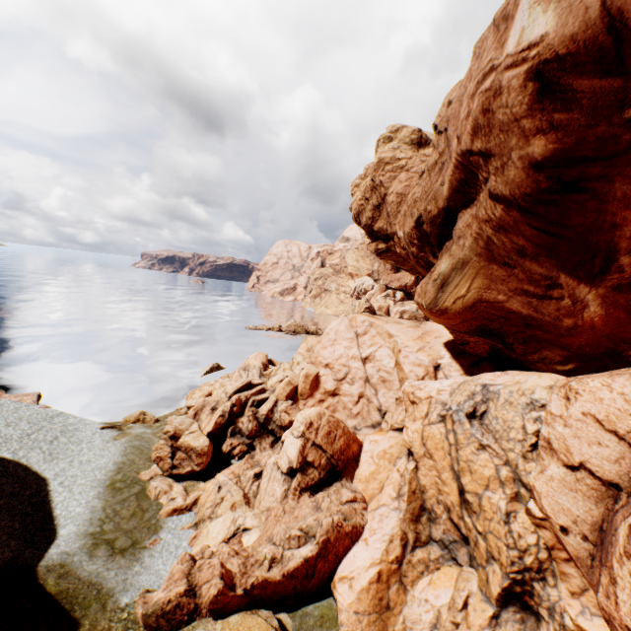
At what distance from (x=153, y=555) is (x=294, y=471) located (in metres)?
6.72

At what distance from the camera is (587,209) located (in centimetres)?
861

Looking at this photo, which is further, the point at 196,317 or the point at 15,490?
the point at 196,317

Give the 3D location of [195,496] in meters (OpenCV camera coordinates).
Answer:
(-6.28, 9.48, 16.53)

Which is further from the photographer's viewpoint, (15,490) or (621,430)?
(15,490)

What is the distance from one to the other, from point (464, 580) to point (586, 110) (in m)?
15.3

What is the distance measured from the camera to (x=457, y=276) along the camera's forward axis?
12734 millimetres

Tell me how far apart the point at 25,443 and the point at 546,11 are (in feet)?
96.5

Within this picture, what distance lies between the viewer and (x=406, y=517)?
13.5 meters

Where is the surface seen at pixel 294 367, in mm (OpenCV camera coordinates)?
(-1618, 3950, 24078)

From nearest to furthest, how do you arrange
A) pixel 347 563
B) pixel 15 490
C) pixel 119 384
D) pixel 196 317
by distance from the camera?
pixel 347 563, pixel 15 490, pixel 119 384, pixel 196 317

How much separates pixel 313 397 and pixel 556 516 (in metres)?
14.5

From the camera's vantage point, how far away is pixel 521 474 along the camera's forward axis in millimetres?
10469

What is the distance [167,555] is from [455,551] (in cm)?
1207

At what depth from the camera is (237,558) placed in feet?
40.4

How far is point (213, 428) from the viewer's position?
66.8ft

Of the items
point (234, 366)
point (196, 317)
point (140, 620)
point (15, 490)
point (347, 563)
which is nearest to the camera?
point (140, 620)

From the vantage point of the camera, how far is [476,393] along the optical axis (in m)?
12.6

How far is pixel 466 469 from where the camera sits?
1177cm

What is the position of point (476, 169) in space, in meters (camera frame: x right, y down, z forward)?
(5.48, -4.98, 10.73)

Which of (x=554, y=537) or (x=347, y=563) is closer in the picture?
(x=554, y=537)

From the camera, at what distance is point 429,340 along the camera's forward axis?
18938mm

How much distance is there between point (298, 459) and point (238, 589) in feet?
17.0
